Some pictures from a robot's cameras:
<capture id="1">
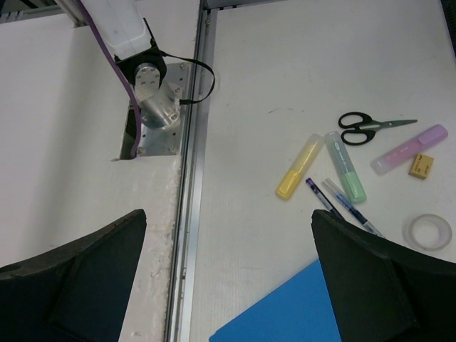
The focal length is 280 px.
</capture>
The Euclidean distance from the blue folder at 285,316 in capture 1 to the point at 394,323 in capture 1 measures 340 mm.
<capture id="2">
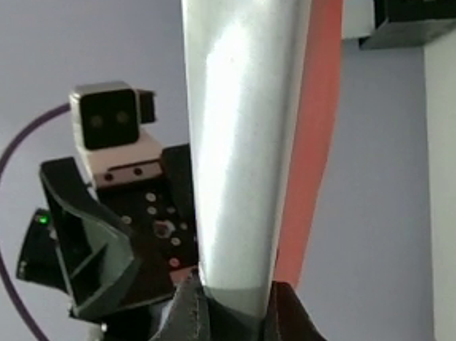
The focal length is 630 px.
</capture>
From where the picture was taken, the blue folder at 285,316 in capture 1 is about 378 mm away.
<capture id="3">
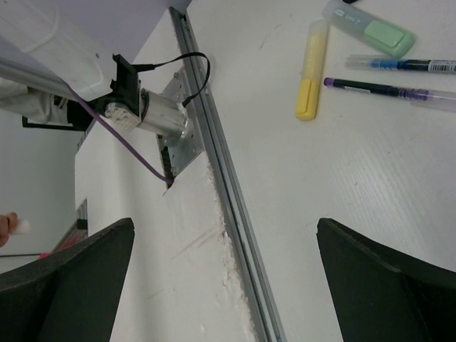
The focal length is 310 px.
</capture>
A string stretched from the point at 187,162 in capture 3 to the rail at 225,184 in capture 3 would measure 104 mm.
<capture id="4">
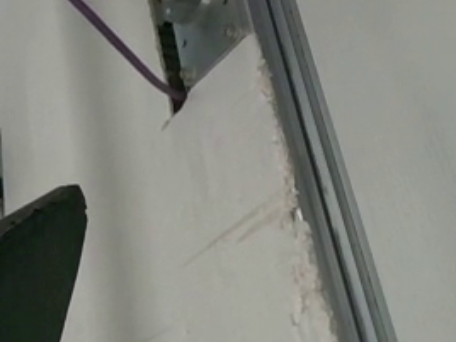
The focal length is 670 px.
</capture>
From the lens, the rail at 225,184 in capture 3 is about 447 mm away.
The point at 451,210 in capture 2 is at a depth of 746 mm.
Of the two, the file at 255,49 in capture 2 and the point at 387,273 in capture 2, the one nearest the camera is the file at 255,49 in capture 2.
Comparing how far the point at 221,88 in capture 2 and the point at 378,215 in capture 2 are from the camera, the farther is the point at 378,215 in capture 2.
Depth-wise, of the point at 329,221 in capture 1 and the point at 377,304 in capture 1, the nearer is the point at 377,304 in capture 1.
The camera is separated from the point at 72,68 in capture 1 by 630 mm.
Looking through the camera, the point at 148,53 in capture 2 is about 928 mm away.
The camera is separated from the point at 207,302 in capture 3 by 421 mm.
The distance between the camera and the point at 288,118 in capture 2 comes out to 104 mm.
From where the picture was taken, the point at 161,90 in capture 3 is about 636 mm away.
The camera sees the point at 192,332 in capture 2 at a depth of 105 mm.
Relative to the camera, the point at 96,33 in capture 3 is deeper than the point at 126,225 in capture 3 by 554 mm.
